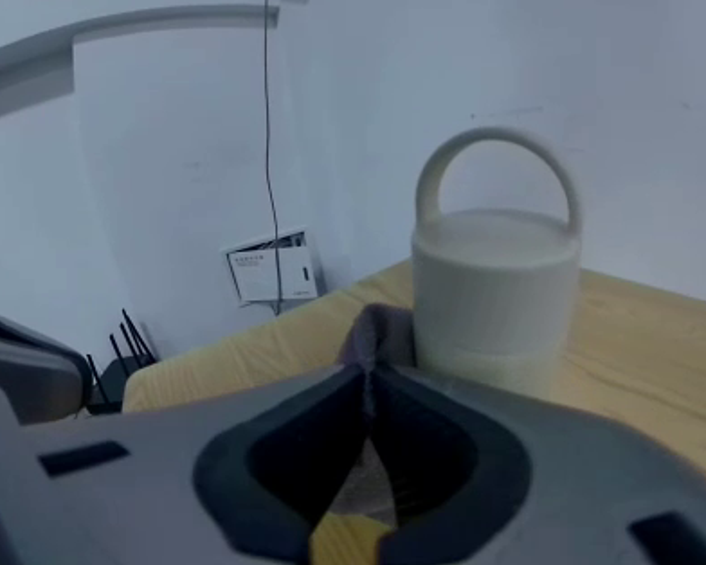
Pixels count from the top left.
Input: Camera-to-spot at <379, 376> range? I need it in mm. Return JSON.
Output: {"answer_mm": 102}
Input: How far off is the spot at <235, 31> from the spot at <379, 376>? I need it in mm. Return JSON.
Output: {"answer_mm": 1047}
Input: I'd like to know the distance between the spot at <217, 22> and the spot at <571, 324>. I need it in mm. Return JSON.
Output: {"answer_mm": 1147}
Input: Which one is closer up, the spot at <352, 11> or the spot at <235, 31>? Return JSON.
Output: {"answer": "spot at <352, 11>"}
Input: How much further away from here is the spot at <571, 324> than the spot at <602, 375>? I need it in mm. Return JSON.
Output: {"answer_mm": 66}
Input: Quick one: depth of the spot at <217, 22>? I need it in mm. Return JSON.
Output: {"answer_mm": 569}
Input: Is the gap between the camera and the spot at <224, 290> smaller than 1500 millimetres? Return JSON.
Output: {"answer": true}
